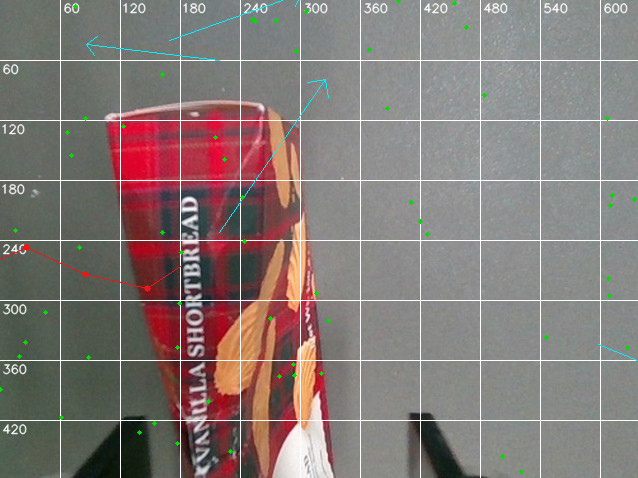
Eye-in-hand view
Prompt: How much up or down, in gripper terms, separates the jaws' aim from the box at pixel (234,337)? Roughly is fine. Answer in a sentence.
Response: The TCP, moving up or down in the tool frame to center on the box at pixel (234,337), needs to go 4cm up.

